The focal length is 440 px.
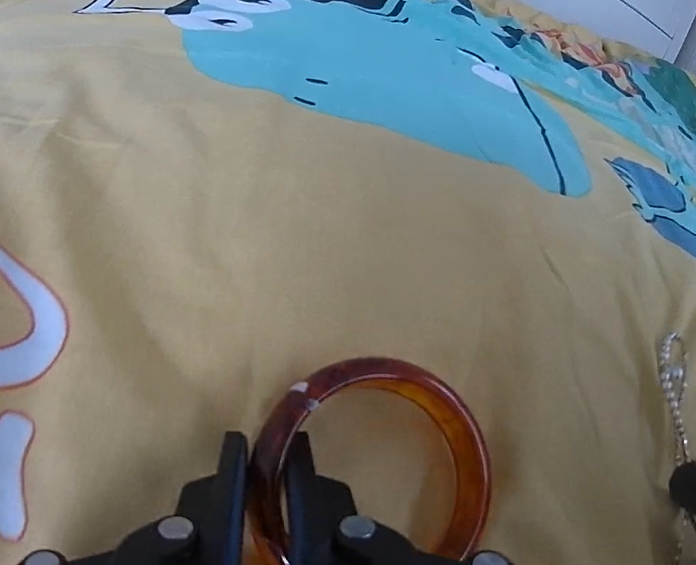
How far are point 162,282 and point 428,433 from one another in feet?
0.339

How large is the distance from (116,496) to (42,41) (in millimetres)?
344

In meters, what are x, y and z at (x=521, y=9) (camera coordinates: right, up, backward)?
(0.419, 0.619, -0.789)

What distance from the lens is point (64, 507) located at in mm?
86

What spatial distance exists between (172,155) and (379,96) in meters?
0.142

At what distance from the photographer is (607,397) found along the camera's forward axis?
16.0 cm

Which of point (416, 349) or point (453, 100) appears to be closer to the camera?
point (416, 349)

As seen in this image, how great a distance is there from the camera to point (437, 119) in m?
0.260

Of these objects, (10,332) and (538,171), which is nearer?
(10,332)

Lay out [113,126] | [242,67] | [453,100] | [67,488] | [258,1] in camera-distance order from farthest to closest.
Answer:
[258,1], [453,100], [242,67], [113,126], [67,488]

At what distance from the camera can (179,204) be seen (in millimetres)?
163

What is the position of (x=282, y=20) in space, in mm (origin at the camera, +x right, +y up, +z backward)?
(-46, 231, -329)

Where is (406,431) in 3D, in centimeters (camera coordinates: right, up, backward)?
(2.0, -4.7, -13.2)

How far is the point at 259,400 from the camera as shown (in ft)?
0.410

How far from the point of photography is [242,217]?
166mm

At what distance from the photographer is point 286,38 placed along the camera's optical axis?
0.985 ft

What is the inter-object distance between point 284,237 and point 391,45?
10.56 inches

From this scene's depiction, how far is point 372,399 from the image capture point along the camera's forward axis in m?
0.136

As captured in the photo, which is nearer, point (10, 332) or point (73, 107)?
point (10, 332)

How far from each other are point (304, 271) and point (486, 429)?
8.5 cm

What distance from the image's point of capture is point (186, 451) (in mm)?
109

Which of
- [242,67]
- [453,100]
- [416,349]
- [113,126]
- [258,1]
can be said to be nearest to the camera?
[416,349]

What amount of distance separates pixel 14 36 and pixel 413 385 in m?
0.407
